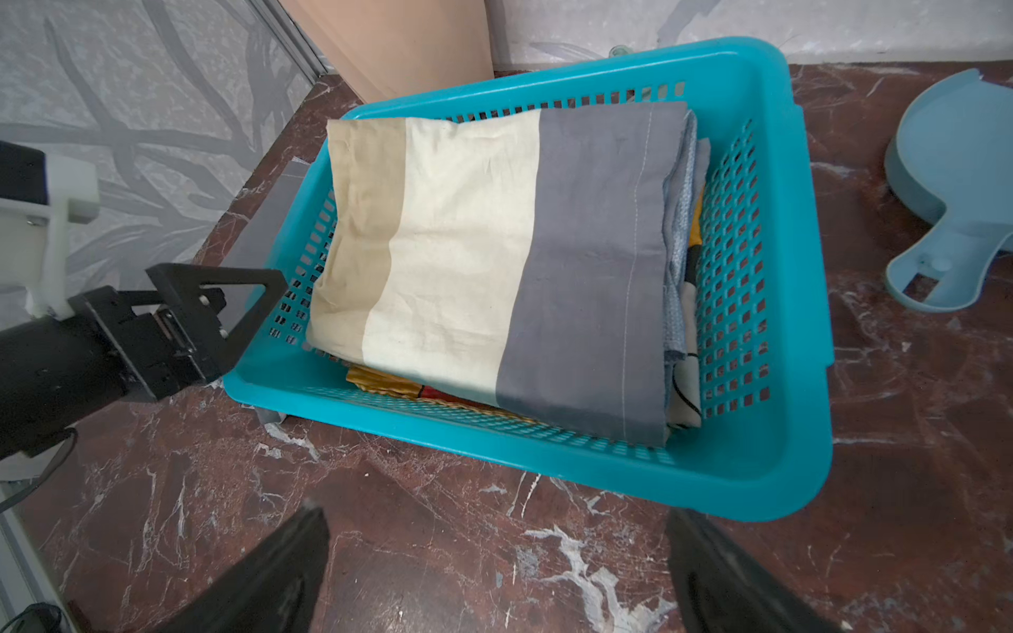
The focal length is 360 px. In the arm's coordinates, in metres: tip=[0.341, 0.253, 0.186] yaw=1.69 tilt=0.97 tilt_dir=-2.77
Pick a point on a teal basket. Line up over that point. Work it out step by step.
Teal basket: at (602, 465)
Going straight down, the gripper lands at: (584, 513)
Offset right in the image ≈ 0.022 m
Offset up in the image ≈ 0.019 m
Image right, in the arm's axes = (cos(yaw), sin(yaw)) = (cos(1.69), sin(1.69)) = (-0.119, 0.993)
Image up, in the arm's axes = (-sin(yaw), cos(yaw)) = (-0.993, -0.119)
Move = offset right × image right + offset up × image up = 0.022 × (-0.119, 0.993) + 0.019 × (-0.993, -0.119) = (-0.021, 0.020) m
New position = tip + move = (0.341, 0.253) + (-0.021, 0.020) = (0.320, 0.273) m
Length of the move = √((-0.021)² + 0.020²) = 0.029 m
Lined up already (within 0.02 m)? 0.029 ≥ 0.02, so no
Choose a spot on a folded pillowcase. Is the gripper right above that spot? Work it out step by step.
Folded pillowcase: at (494, 246)
Going straight down, the gripper lands at: (584, 513)
Offset right in the image ≈ -0.045 m
Offset up in the image ≈ 0.177 m
Image right, in the arm's axes = (cos(yaw), sin(yaw)) = (cos(1.69), sin(1.69)) = (-0.119, 0.993)
Image up, in the arm's axes = (-sin(yaw), cos(yaw)) = (-0.993, -0.119)
Move = offset right × image right + offset up × image up = -0.045 × (-0.119, 0.993) + 0.177 × (-0.993, -0.119) = (-0.170, -0.066) m
New position = tip + move = (0.341, 0.253) + (-0.170, -0.066) = (0.171, 0.187) m
Length of the move = √((-0.170)² + (-0.066)²) = 0.182 m
Lined up (within 0.02 m)? 0.182 ≥ 0.02, so no
